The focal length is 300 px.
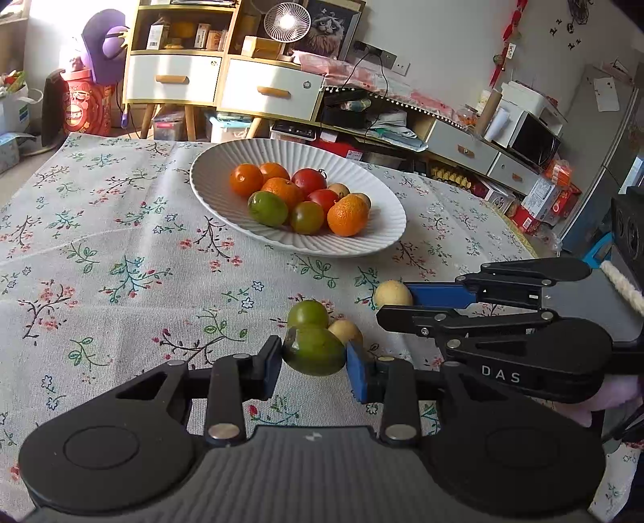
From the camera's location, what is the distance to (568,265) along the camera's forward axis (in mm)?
154

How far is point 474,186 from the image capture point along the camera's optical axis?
1507 millimetres

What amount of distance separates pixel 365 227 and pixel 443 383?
210 millimetres

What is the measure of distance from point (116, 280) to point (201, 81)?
1031mm

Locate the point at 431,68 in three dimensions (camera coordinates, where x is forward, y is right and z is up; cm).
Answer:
(119.7, 61.7, 107.4)

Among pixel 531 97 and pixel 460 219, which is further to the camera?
pixel 531 97

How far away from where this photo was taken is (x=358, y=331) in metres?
0.199

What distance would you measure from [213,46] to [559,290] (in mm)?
1291

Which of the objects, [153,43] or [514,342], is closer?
[514,342]

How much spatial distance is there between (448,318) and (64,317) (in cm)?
24.4

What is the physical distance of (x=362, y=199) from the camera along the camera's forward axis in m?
0.275

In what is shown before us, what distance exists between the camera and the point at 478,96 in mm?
1299

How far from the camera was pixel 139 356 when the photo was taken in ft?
0.517

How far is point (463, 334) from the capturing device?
140mm

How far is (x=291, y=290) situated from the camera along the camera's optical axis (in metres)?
0.232

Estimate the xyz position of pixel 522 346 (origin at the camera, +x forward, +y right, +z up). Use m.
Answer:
(0.112, 0.097, -0.033)

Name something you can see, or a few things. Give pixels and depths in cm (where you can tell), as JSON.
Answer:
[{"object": "round green fruit", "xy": [308, 315], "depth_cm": 19.0}, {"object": "small tan fruit", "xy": [345, 332]}, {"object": "oval green fruit", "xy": [314, 349], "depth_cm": 14.2}, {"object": "white ribbed plate", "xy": [387, 237], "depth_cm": 25.1}]

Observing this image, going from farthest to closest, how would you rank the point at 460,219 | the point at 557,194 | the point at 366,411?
the point at 557,194 > the point at 460,219 > the point at 366,411
